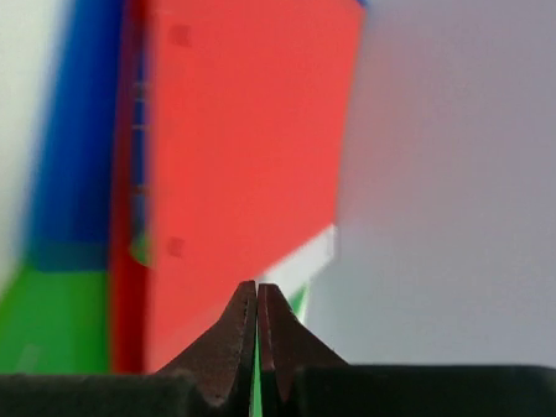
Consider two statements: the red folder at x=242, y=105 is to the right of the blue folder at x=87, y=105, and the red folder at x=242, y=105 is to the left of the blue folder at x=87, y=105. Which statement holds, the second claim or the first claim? the first claim
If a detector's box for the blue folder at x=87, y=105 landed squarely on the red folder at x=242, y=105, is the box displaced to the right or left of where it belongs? right
